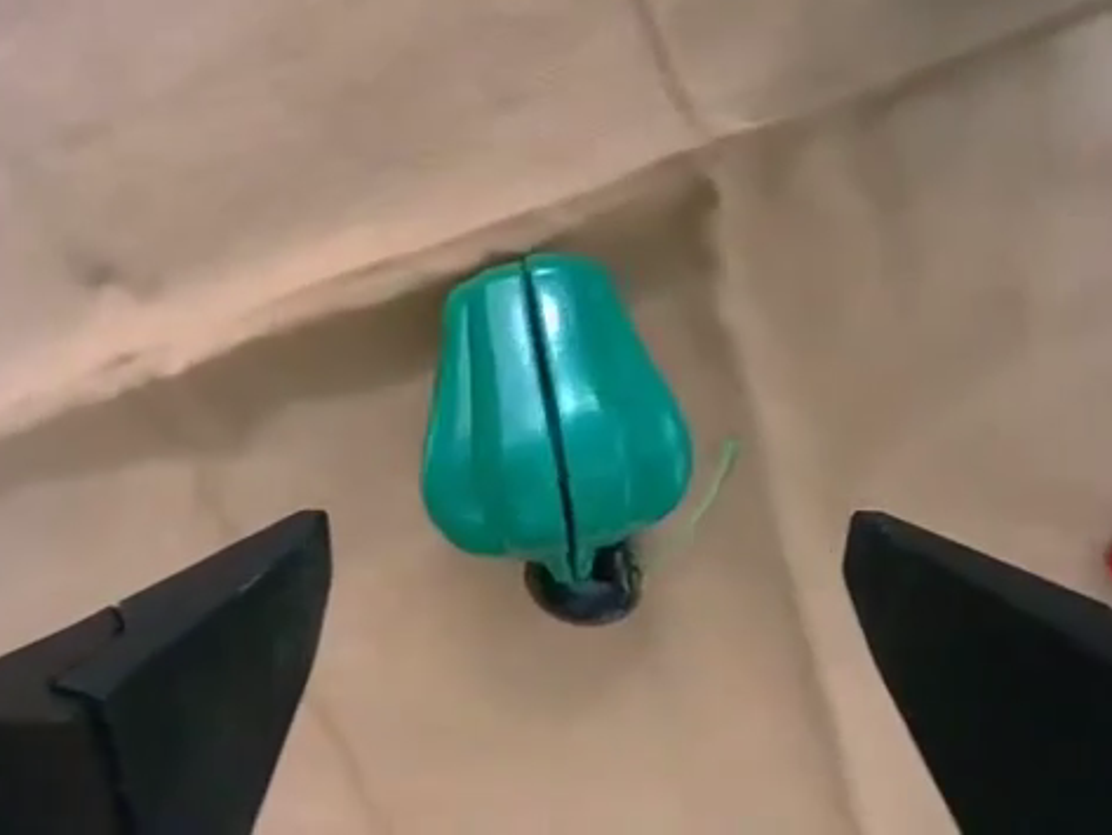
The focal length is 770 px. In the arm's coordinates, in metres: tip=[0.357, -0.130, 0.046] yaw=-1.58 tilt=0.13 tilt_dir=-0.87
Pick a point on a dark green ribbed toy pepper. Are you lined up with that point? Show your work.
Dark green ribbed toy pepper: pixel (560, 445)
Going straight down, the gripper lands at: (585, 503)
Gap right in the picture ≈ -0.004 m
Gap up in the picture ≈ 0.010 m
Picture right, in the arm's axes = (cos(yaw), sin(yaw)) = (cos(-1.58), sin(-1.58)) = (-0.009, -1.000)
Picture up, in the arm's axes = (-sin(yaw), cos(yaw)) = (1.000, -0.009)
Move = gap right * picture right + gap up * picture up = -0.004 * (-0.009, -1.000) + 0.010 * (1.000, -0.009) = (0.010, 0.004) m
New position = tip + move = (0.357, -0.130) + (0.010, 0.004) = (0.367, -0.126) m
Distance to move = sqrt(0.010^2 + 0.004^2) = 0.011 m
Lined up (within 0.02 m)? 0.011 < 0.02, so yes
